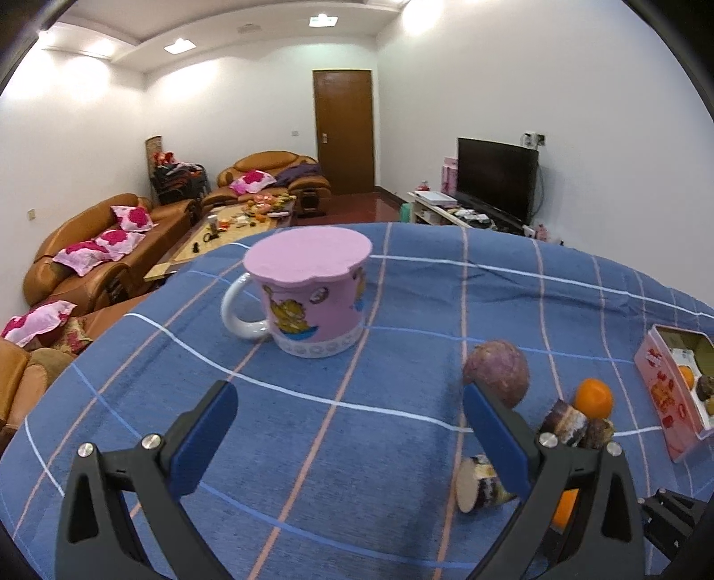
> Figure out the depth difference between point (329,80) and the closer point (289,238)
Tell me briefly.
It's 2772 mm farther away.
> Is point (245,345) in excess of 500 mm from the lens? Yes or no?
no
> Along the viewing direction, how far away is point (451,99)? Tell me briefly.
1769 mm, roughly.
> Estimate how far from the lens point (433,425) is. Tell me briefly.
Looks like 162 mm.
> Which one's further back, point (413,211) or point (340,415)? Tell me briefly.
Looks like point (413,211).
